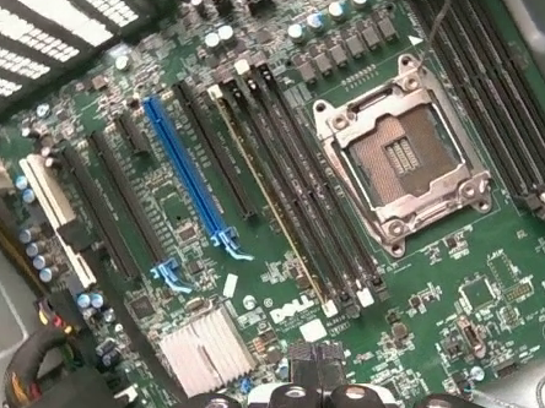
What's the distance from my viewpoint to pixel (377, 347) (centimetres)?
About 28.7cm.
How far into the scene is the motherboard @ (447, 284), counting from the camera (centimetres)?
About 28.2cm.
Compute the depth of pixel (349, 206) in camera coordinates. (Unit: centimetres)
About 28.6cm.
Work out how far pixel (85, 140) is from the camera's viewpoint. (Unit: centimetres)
About 30.1cm.
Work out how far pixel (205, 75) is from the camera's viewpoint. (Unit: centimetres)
About 29.2cm.
